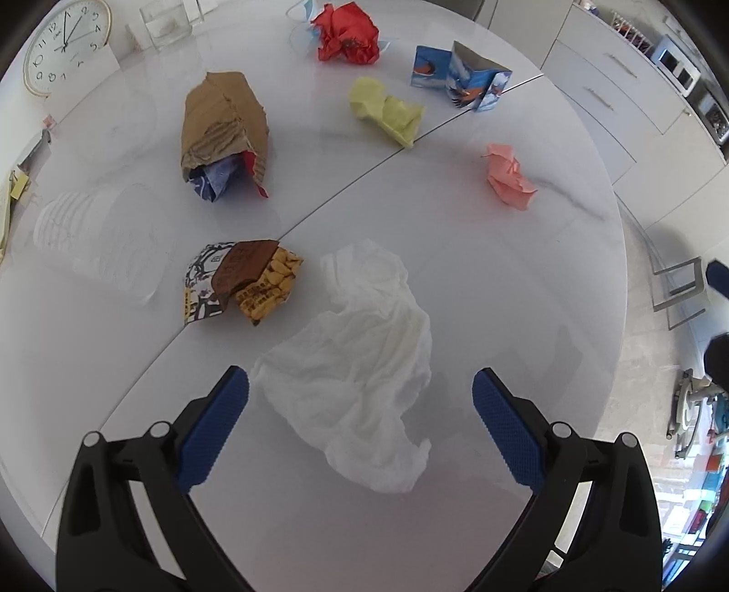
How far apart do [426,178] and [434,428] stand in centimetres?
15.1

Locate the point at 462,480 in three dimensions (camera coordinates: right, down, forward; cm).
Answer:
(5.5, 9.8, 12.0)

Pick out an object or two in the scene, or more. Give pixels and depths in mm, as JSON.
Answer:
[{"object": "marble table", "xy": [455, 273], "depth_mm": 153}]

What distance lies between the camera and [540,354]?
141 mm

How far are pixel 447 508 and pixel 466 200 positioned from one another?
7.37 inches

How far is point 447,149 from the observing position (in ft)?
0.592

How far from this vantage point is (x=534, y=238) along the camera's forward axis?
0.535 ft

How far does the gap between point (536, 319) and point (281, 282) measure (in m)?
0.147

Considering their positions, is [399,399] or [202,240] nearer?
[399,399]

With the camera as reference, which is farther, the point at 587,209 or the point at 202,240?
the point at 587,209

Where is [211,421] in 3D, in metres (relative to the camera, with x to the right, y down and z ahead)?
(-0.049, 0.041, 0.077)

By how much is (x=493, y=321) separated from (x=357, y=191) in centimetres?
11.1

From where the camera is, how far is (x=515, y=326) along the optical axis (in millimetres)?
145

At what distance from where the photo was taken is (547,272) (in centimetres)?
15.6

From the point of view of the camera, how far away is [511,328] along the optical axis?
0.145 m

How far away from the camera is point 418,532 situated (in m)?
0.111

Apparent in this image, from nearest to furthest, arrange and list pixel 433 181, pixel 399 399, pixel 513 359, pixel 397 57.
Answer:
pixel 399 399
pixel 513 359
pixel 433 181
pixel 397 57

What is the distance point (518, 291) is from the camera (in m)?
0.152
